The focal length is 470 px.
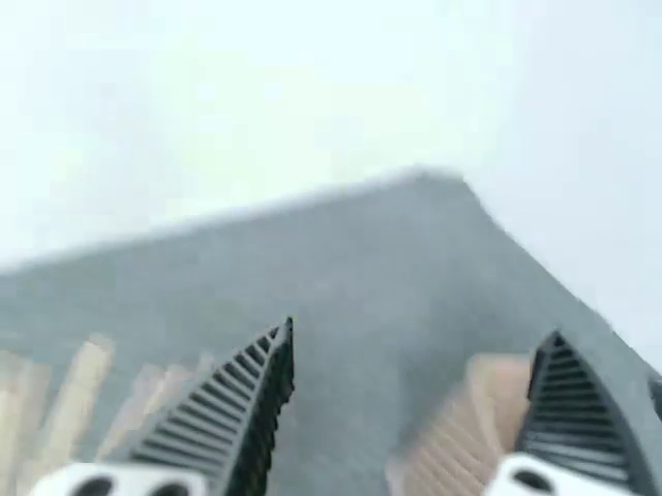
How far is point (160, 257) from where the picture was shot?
47.0 centimetres

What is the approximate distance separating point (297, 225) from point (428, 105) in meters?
0.237

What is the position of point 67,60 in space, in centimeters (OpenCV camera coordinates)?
(-18.7, -13.5, 33.5)

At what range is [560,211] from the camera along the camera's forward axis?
1.865 feet

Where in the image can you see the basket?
(455, 438)

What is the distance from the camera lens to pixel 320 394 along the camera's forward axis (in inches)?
16.27

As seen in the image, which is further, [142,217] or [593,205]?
[593,205]

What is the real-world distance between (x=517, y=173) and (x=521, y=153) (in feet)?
0.084

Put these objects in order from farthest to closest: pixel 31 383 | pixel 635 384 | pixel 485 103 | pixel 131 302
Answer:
1. pixel 485 103
2. pixel 635 384
3. pixel 131 302
4. pixel 31 383

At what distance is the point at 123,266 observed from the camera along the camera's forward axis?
0.453 meters

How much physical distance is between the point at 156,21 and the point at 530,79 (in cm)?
41.5

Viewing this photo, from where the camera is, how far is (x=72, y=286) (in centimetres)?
42.5

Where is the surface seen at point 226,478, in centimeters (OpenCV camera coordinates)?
(-1.6, 3.7, 7.5)

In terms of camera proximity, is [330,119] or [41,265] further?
[330,119]

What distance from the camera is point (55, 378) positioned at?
368 millimetres

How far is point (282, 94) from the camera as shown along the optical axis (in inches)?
18.21

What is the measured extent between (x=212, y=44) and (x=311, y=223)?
0.755ft

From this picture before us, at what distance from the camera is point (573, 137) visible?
53.1 cm
